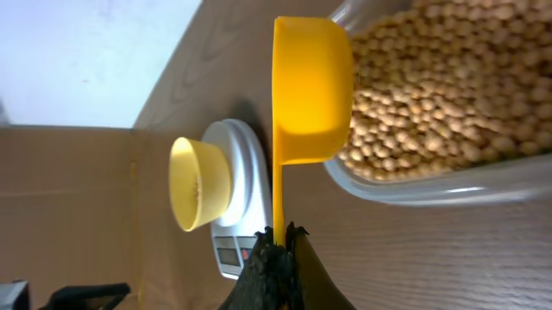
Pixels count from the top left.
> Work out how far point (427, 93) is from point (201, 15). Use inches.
19.0 in
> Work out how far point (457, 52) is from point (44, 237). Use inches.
44.1 in
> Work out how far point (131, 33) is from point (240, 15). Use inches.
11.7 in
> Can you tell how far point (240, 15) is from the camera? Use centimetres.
40.2 cm
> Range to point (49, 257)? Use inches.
33.7 in
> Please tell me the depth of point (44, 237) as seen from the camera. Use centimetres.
85.8 cm
